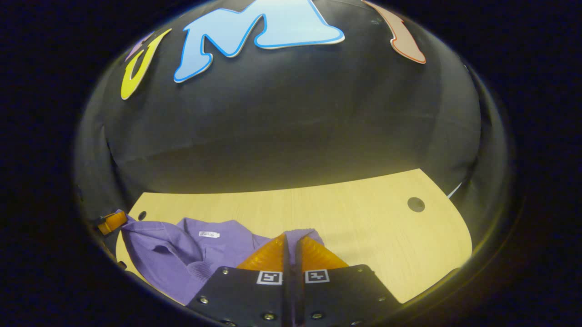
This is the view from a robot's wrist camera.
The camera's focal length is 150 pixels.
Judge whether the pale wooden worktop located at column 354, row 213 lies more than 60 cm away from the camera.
Nope.
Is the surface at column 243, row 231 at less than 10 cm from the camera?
Nope.
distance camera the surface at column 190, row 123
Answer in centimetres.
Somewhere near 26.4 cm.
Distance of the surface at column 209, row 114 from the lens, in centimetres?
Somewhere near 25.3 cm.
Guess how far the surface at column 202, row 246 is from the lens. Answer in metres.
Roughly 0.238 m from the viewpoint.
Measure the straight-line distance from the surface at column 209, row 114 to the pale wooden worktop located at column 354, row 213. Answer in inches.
That's roughly 15.5 in.
